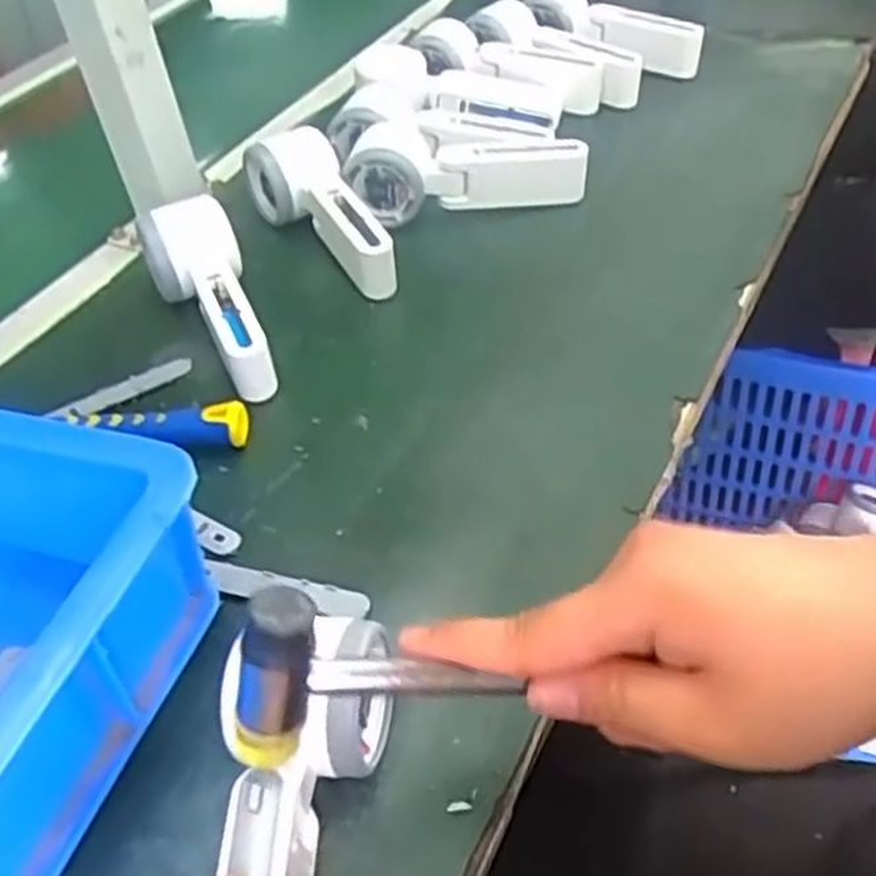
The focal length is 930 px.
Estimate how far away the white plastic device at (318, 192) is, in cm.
63.1
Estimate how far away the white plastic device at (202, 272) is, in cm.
56.6
